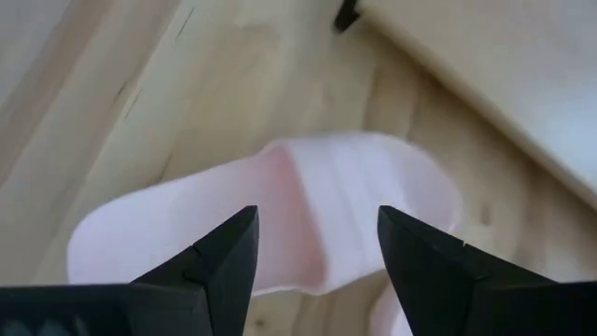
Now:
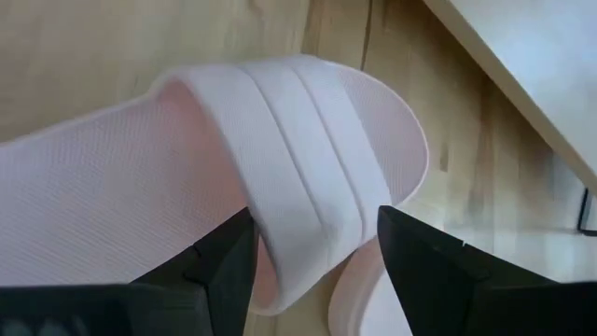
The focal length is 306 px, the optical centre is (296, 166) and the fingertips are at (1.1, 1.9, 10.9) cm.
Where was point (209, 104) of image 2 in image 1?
[297, 161]
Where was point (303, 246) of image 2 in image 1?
[349, 250]
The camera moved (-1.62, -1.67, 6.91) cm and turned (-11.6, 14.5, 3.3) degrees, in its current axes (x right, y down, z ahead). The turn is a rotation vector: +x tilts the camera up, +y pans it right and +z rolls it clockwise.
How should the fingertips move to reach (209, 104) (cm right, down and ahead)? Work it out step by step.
In image 1: (297, 161)
Lens distortion: small
Without the rotation = (297, 161) rotated by (11.6, -14.5, -3.3) degrees = (215, 99)
Parallax in x = 215 − 209 = 6 px, too small to triangulate
Depth ≈ 10.5 cm
Right of the camera = (x − centre x) × depth / focal length = (209 − 296) × 10.5 / 306 = -3.0 cm
Down from the camera = (y − centre y) × depth / focal length = (104 − 166) × 10.5 / 306 = -2.1 cm
Offset = (right, down, depth) − fingertips = (-3.0, -2.1, 10.5) − (1.1, 1.9, 10.9) = (-4.1, -4.0, -0.4) cm
Is that point where the fingertips would close? no
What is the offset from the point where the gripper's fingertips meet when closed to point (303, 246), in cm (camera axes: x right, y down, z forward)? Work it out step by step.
In image 1: (349, 250)
Lens distortion: small
Without the rotation = (349, 250) rotated by (11.6, -14.5, -3.3) degrees = (273, 184)
Parallax in y = 184 − 246 = -62 px
Pixels from centre = 184 − 166 = 18 px
Depth = (focal length × move down − pixels from centre × move ahead) / parallax = (306 × (-1.67) − 18 × 6.91) / (-62) = (-511.02 − 124.38) / (-62) = -635.4 / (-62) = 10.2 cm
Right of the camera = (x − centre x) × depth / focal length = (303 − 296) × 10.2 / 306 = 0.2 cm
Down from the camera = (y − centre y) × depth / focal length = (246 − 166) × 10.2 / 306 = 2.7 cm
Offset = (right, down, depth) − fingertips = (0.2, 2.7, 10.2) − (1.1, 1.9, 10.9) = (-0.9, 0.8, -0.7) cm
Is that point where the fingertips would close? yes
